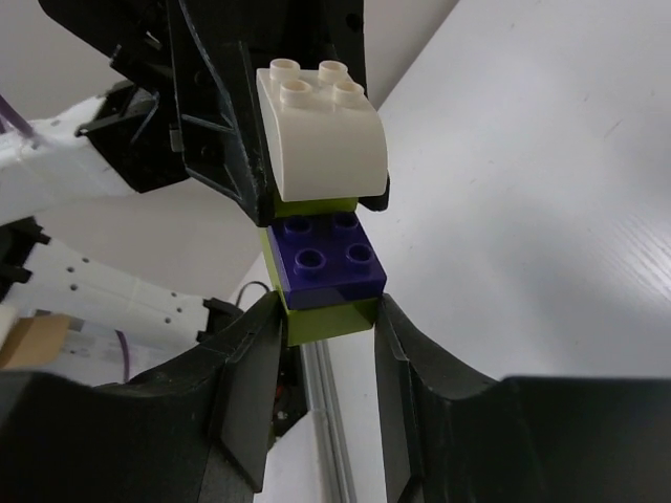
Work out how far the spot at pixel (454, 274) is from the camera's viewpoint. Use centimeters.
39.6

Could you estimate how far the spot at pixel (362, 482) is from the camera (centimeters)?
39.6

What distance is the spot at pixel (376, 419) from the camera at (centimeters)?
41.0

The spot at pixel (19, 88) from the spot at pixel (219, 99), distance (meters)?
0.578

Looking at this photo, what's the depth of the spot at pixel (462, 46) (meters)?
0.526

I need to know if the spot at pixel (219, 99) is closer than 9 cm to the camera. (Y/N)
N

